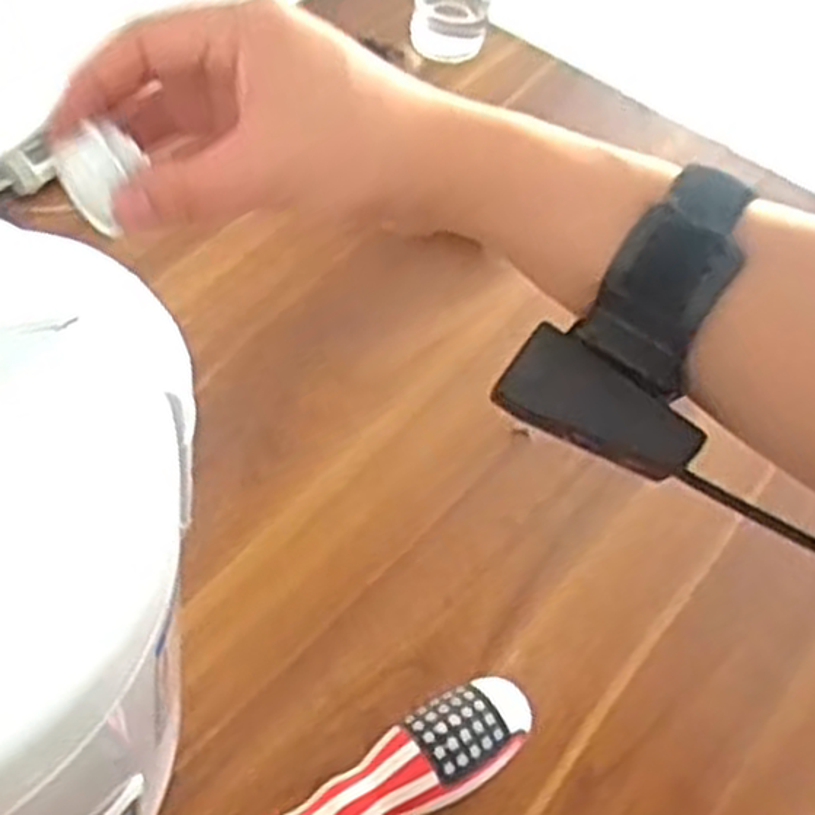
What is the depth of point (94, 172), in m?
0.409
